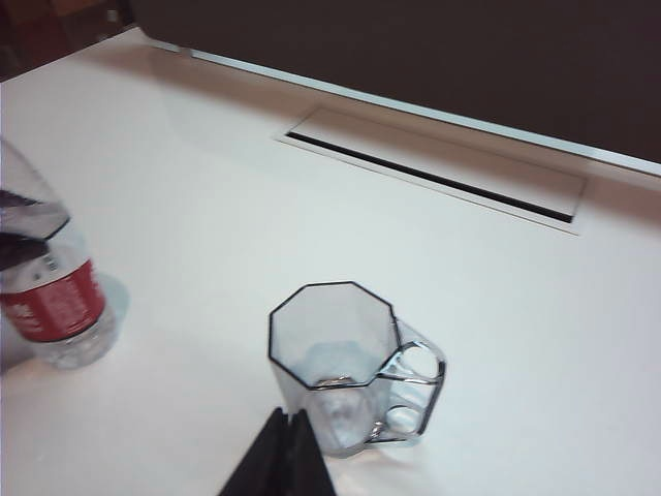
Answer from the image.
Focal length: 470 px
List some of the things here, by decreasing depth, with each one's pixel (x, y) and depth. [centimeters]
- clear plastic mug: [339, 352]; 35.4 cm
- clear plastic bottle: [51, 293]; 32.4 cm

